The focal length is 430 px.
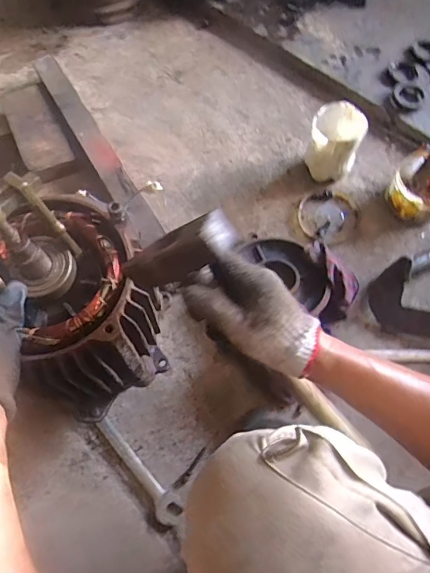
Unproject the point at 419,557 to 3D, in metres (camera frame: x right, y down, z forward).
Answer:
(0.124, 0.164, 0.262)

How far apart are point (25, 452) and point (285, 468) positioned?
0.547 m

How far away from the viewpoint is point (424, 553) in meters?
0.264

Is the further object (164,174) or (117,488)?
(164,174)

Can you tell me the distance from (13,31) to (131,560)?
1.161m

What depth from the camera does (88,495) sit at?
0.645 m

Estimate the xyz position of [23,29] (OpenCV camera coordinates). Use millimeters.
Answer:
(-469, -628, 1061)

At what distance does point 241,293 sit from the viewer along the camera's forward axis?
378 millimetres

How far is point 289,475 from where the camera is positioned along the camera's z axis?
24.7 cm

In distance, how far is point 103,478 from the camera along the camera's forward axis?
65.7cm

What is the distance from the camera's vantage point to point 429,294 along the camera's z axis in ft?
2.530

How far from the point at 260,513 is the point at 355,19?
1.135 m

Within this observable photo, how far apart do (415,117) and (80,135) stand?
686mm

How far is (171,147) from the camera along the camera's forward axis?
916 millimetres

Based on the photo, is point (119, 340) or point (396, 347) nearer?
point (119, 340)

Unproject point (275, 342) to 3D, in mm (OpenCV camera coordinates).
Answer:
(52, 48, 374)

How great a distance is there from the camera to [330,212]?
0.840 m

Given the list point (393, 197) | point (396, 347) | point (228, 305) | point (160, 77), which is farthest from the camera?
point (160, 77)

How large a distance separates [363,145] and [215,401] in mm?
598

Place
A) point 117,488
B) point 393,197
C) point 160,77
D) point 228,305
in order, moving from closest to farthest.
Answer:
point 228,305
point 117,488
point 393,197
point 160,77

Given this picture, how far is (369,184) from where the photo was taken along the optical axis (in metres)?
0.868

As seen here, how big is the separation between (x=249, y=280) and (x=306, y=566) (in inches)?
8.41

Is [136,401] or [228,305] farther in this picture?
[136,401]
